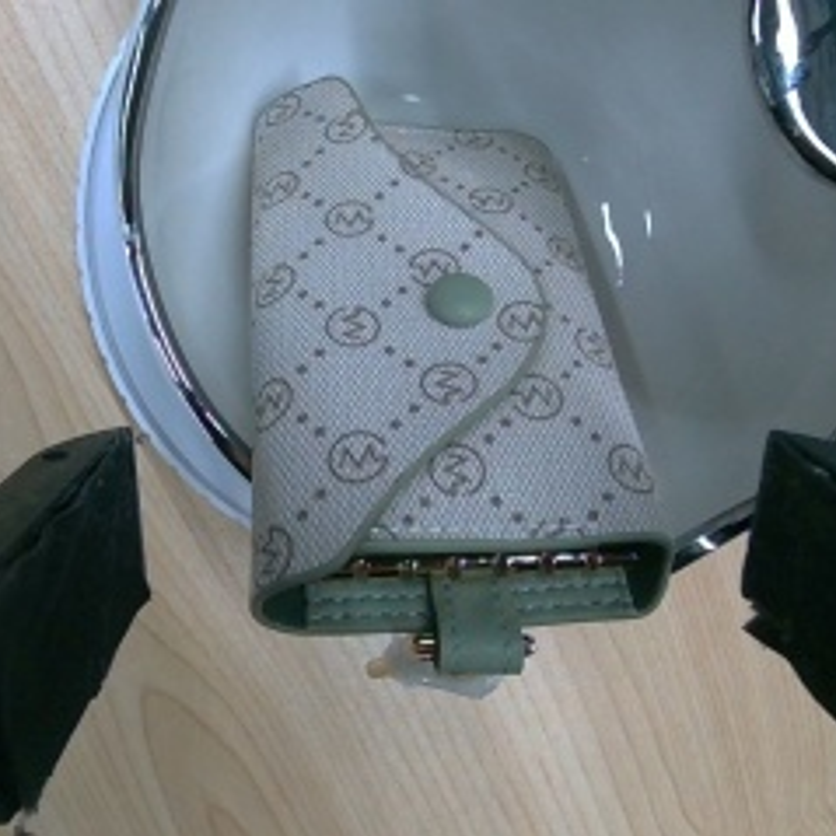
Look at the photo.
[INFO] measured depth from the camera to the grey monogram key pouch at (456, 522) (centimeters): 10.7
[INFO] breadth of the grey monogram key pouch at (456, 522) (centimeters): 5.8
